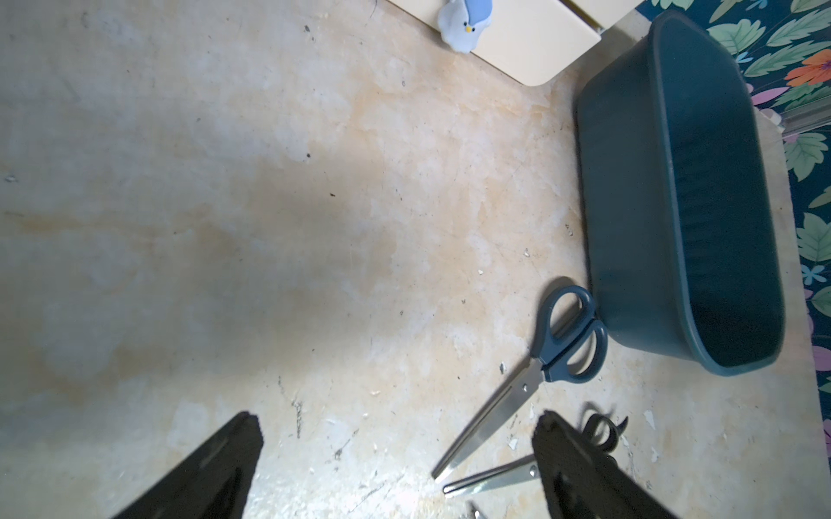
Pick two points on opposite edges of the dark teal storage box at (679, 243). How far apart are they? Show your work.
Real span ≈ 20.5 cm
Opposite edges: (650, 31), (696, 361)
Apparent span = sqrt((696 - 650)^2 + (361 - 31)^2) = 333 px
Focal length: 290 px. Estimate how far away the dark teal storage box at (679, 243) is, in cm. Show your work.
Depth = focal length * real span / apparent span = 290 * 20.5 / 333 = 17.9 cm
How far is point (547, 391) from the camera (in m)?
0.208
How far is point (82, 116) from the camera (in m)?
0.119
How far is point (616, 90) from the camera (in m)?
0.216
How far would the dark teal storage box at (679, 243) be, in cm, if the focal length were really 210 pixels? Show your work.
Depth = focal length * real span / apparent span = 210 * 20.5 / 333 = 12.9 cm
